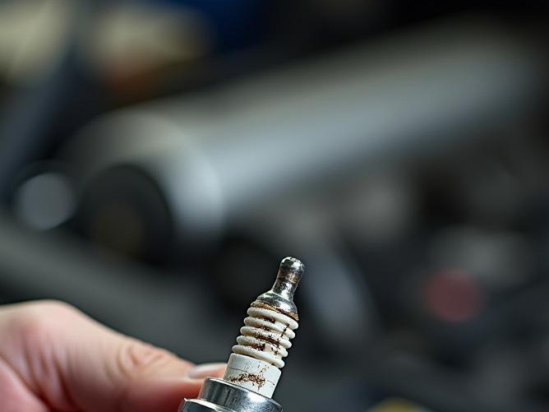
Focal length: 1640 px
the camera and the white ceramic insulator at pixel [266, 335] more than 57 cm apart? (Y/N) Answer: N.
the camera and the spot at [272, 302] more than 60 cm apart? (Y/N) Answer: N.
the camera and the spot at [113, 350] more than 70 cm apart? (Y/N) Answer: N.
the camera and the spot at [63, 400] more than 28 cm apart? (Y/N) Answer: Y.
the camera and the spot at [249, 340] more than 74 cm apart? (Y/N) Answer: N.
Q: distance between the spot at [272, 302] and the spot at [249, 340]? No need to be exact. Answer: 1 cm.
